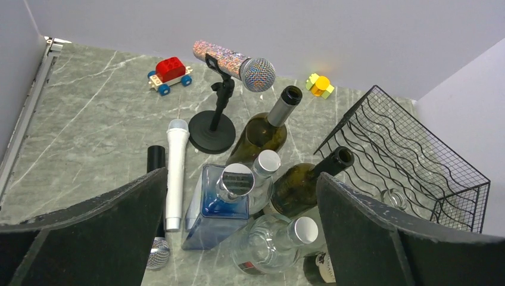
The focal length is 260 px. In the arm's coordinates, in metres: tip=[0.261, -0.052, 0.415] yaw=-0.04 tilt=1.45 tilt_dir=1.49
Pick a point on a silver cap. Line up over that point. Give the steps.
Silver cap: pixel (237, 178)
Spot straight below the gripper: (180, 263)
Offset right in the picture ≈ 0.022 m
Offset up in the picture ≈ 0.041 m
Picture right, in the arm's axes = (cos(yaw), sin(yaw)) = (cos(-0.04), sin(-0.04)) = (0.999, -0.040)
Picture up, in the arm's axes = (-sin(yaw), cos(yaw)) = (0.040, 0.999)
Move = offset right · picture right + offset up · picture up = 0.022 · (0.999, -0.040) + 0.041 · (0.040, 0.999) = (0.024, 0.040) m
Goal = tip + move = (0.261, -0.052) + (0.024, 0.040) = (0.285, -0.012) m
Length of the move = √(0.024² + 0.040²) = 0.047 m
Lined up to begin with (within 0.02 m)? 0.047 ≥ 0.02, so no
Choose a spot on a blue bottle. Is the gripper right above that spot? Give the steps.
Blue bottle: pixel (218, 210)
Spot straight below the gripper: (180, 263)
Offset right in the picture ≈ 0.012 m
Offset up in the picture ≈ 0.020 m
Picture right, in the arm's axes = (cos(yaw), sin(yaw)) = (cos(-0.04), sin(-0.04)) = (0.999, -0.040)
Picture up, in the arm's axes = (-sin(yaw), cos(yaw)) = (0.040, 0.999)
Move = offset right · picture right + offset up · picture up = 0.012 · (0.999, -0.040) + 0.020 · (0.040, 0.999) = (0.013, 0.019) m
Goal = tip + move = (0.261, -0.052) + (0.013, 0.019) = (0.274, -0.033) m
Length of the move = √(0.013² + 0.019²) = 0.023 m
Lined up (within 0.02 m)? 0.023 ≥ 0.02, so no
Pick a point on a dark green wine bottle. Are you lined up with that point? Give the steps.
Dark green wine bottle: pixel (293, 199)
Spot straight below the gripper: (180, 263)
Offset right in the picture ≈ 0.151 m
Offset up in the picture ≈ 0.079 m
Picture right, in the arm's axes = (cos(yaw), sin(yaw)) = (cos(-0.04), sin(-0.04)) = (0.999, -0.040)
Picture up, in the arm's axes = (-sin(yaw), cos(yaw)) = (0.040, 0.999)
Move = offset right · picture right + offset up · picture up = 0.151 · (0.999, -0.040) + 0.079 · (0.040, 0.999) = (0.154, 0.073) m
Goal = tip + move = (0.261, -0.052) + (0.154, 0.073) = (0.415, 0.021) m
Length of the move = √(0.154² + 0.073²) = 0.170 m
Lined up (within 0.02 m)? 0.170 ≥ 0.02, so no
